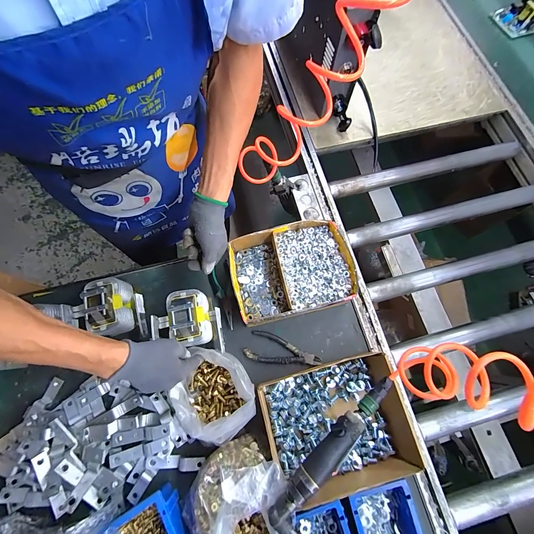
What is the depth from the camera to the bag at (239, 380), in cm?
48.7
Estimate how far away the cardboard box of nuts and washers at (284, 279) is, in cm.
57.0
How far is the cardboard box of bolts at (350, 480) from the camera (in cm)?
48.9
